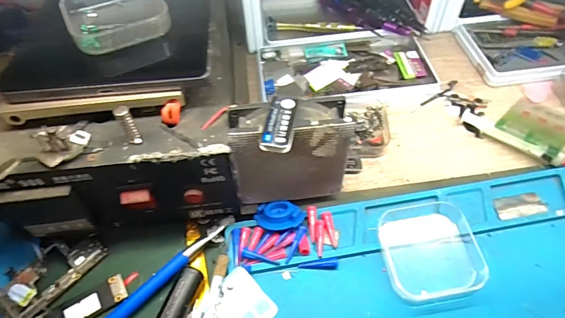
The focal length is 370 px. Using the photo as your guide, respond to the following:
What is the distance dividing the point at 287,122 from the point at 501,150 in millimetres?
214

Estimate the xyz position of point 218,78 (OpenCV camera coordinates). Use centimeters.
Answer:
(-4.6, -5.7, 26.1)

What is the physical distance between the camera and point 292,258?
26.2 cm

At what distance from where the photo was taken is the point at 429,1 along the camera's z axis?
39.6 centimetres

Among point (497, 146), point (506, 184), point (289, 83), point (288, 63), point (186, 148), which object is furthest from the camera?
point (288, 63)

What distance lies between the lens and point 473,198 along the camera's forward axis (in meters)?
0.287

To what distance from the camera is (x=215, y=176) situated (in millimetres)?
240

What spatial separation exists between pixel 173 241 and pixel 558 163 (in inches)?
12.40

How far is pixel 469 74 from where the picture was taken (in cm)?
38.3

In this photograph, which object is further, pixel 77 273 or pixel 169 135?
pixel 77 273

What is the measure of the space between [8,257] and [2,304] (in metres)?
0.071

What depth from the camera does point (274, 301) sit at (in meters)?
0.248

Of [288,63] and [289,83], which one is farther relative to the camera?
[288,63]

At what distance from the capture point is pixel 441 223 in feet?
0.884

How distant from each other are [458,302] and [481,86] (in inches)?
9.01

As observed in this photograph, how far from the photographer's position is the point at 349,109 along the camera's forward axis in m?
0.341

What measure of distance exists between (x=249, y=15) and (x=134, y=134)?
21.0 centimetres

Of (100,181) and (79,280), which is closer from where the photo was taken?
(100,181)

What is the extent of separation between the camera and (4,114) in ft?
0.736

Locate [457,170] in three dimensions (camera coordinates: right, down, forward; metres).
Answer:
(0.149, 0.010, 0.312)

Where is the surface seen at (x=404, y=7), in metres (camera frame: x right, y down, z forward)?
(0.143, -0.177, 0.428)

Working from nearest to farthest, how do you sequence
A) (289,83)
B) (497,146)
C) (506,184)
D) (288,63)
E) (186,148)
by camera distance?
(186,148) < (289,83) < (506,184) < (497,146) < (288,63)

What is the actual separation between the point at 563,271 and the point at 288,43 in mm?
330
